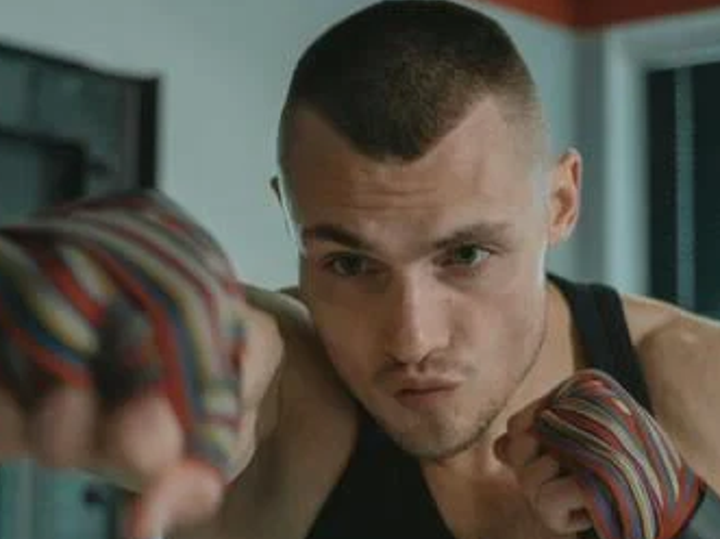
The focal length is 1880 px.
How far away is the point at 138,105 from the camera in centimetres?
378

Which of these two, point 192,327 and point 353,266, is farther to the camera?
point 353,266

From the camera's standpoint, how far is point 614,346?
1.70 m

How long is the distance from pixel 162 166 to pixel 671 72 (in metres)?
1.75

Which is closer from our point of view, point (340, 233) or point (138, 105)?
point (340, 233)

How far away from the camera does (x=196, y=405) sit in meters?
0.99

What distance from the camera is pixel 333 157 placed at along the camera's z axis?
4.79 ft

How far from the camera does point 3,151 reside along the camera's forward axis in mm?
3486

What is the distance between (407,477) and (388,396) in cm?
11

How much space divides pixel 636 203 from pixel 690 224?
0.15m

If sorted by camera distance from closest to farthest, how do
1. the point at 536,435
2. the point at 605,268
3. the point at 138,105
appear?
1. the point at 536,435
2. the point at 138,105
3. the point at 605,268

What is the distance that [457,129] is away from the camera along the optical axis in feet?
4.81

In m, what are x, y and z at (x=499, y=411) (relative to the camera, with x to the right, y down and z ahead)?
(0.12, 0.12, 1.57)

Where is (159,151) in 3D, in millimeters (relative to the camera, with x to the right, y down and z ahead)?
(-396, -236, 3762)

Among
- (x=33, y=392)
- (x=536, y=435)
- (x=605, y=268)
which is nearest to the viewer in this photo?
(x=33, y=392)

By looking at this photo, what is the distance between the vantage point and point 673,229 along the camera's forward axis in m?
4.93

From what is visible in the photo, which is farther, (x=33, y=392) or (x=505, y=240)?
(x=505, y=240)

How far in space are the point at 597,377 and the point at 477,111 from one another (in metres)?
0.24

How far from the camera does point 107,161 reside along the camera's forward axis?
364 cm

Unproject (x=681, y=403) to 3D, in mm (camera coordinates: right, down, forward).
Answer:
(288, 120, 1673)

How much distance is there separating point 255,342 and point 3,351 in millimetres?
184

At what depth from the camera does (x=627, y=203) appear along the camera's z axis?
492 cm

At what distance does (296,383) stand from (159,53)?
7.49ft
